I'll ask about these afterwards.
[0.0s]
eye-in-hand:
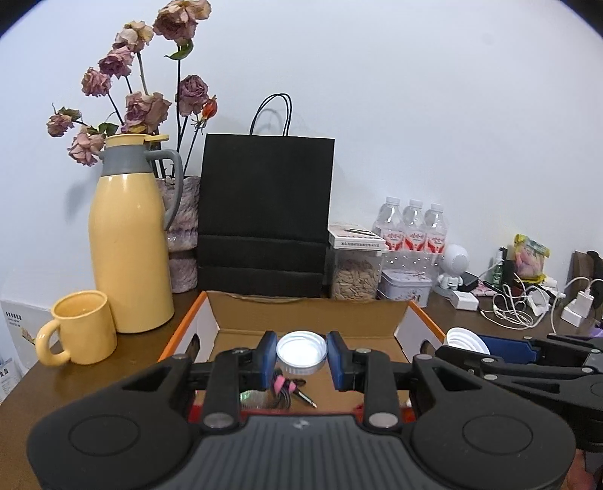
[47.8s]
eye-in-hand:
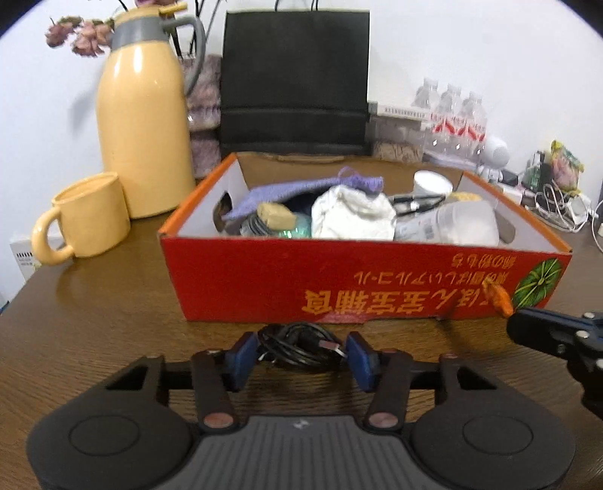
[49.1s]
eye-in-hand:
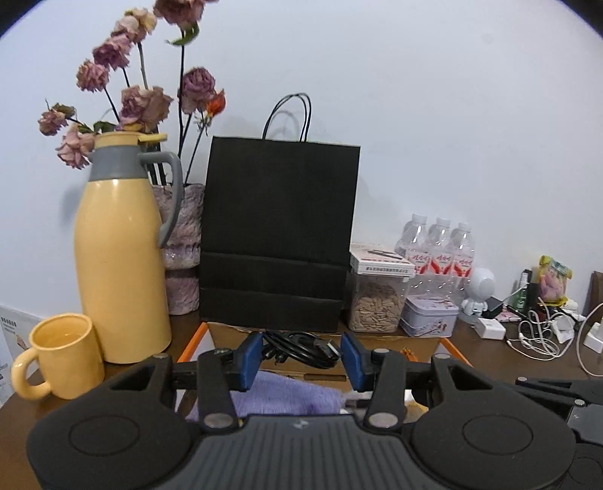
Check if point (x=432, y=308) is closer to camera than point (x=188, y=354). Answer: no
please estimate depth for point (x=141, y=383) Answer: 0.081 m
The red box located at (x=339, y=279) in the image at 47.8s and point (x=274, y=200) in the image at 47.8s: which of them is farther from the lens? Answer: point (x=274, y=200) in the image at 47.8s
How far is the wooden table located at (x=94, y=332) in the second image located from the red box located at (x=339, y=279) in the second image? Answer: 0.197 m
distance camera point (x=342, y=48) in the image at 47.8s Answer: 0.356 m
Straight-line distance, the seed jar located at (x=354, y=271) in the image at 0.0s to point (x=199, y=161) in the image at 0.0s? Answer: 0.425 m
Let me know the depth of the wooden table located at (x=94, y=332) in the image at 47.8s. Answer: 0.178 m
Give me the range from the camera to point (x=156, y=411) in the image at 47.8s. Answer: 0.058 m
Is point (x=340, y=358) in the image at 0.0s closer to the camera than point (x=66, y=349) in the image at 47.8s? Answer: yes
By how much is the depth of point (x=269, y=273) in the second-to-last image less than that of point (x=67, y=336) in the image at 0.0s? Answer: 0.108 m
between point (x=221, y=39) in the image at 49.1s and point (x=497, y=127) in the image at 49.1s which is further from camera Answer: point (x=497, y=127) in the image at 49.1s
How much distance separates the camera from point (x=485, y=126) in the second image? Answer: 0.482 m
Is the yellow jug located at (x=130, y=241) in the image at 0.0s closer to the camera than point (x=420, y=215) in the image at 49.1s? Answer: yes
